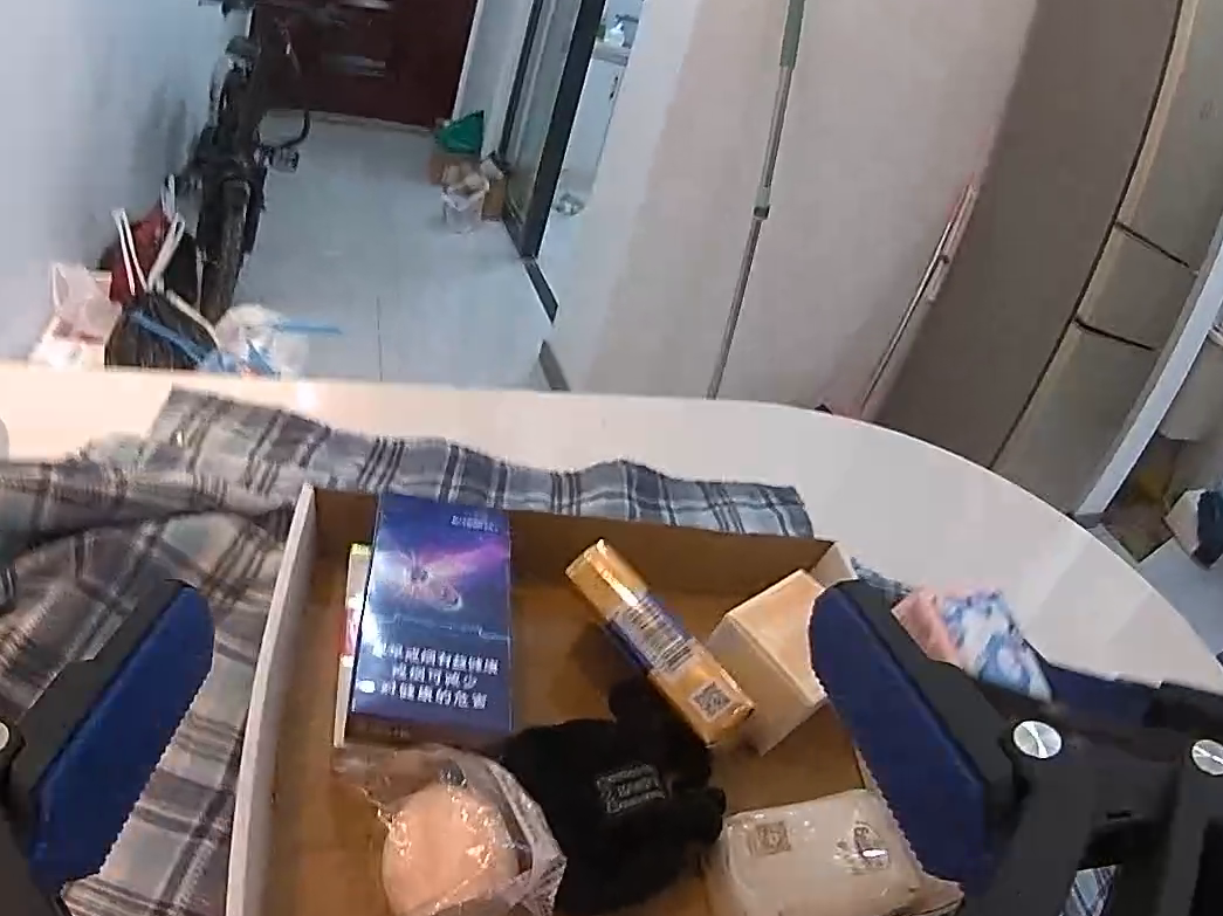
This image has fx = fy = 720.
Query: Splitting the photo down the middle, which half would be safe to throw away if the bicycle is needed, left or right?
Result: Right
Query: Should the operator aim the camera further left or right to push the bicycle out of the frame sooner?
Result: Right
